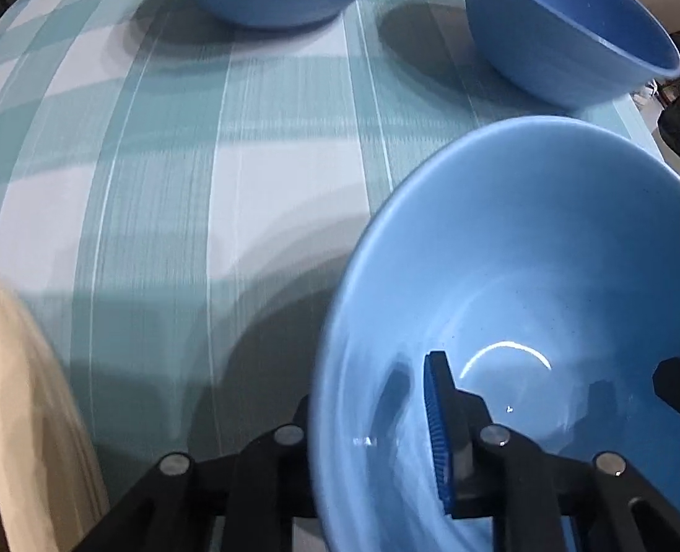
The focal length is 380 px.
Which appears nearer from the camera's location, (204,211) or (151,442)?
(151,442)

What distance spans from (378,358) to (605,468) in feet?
0.229

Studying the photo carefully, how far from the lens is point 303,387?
14.9cm

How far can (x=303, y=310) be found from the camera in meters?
0.160

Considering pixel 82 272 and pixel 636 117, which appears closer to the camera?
pixel 82 272

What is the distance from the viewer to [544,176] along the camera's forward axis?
117 mm

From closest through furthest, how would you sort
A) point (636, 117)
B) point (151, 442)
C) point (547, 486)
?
point (547, 486)
point (151, 442)
point (636, 117)

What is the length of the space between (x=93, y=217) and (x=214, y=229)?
0.071 m

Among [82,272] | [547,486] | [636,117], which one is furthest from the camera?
[636,117]

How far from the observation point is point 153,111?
189 millimetres

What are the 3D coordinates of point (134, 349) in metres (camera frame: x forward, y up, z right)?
(0.147, -0.032, -0.091)

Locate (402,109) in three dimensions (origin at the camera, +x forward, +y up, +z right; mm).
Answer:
(202, 96, 34)

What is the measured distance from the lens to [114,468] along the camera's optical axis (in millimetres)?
129

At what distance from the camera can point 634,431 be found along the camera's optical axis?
123 mm

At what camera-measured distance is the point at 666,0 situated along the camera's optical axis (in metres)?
0.901

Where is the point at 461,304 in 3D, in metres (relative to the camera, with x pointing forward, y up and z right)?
(0.144, -0.011, 0.047)

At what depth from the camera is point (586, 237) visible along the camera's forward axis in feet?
0.434

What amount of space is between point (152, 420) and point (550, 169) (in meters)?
0.184

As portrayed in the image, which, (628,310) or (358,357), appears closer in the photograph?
(358,357)

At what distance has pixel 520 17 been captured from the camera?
0.480 ft

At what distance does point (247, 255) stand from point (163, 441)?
8.9 cm

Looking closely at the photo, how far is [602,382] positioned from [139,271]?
0.220 m

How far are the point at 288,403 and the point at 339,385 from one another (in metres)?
0.075
